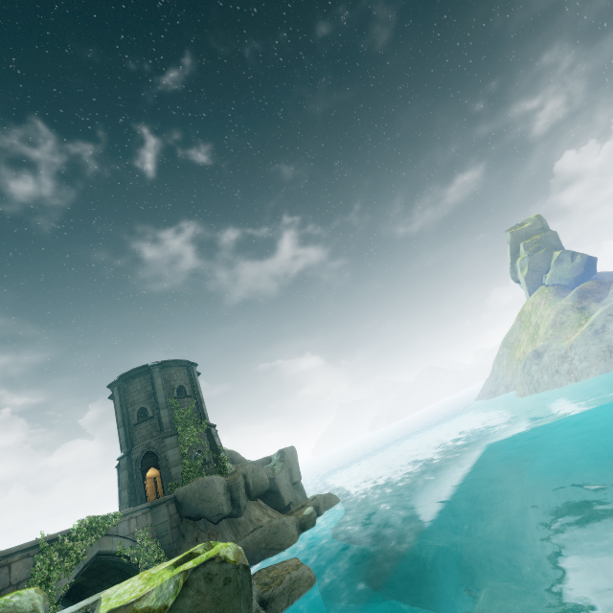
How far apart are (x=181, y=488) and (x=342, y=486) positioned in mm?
60922

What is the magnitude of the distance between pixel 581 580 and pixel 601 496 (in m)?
4.76

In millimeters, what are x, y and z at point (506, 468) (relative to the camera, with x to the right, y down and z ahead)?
(19150, 15568, 29391)

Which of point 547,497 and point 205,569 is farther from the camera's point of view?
point 547,497

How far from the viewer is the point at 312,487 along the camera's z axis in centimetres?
7419

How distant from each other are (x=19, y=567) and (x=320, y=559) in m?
15.2

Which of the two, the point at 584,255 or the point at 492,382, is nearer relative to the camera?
the point at 584,255

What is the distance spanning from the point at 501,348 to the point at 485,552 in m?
44.2

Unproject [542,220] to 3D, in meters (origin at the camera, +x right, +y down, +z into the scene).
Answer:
(44.24, -16.06, 57.44)

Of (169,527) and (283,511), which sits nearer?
(169,527)

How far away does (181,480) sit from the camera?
20.2 metres

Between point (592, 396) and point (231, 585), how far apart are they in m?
30.5

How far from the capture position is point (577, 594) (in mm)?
15891

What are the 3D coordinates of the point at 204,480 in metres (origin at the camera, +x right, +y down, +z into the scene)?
(-6.33, 10.79, 19.03)

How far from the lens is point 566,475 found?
68.0ft

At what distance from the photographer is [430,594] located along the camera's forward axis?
20.8 m

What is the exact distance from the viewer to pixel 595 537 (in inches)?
706

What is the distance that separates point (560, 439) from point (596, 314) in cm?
1456

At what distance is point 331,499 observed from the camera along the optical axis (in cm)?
2320

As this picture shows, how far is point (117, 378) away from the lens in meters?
23.9

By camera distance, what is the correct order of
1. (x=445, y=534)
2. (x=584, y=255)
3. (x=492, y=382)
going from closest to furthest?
(x=445, y=534) → (x=584, y=255) → (x=492, y=382)

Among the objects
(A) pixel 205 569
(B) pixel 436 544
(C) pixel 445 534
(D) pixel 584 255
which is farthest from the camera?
(D) pixel 584 255

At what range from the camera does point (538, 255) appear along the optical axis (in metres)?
55.0
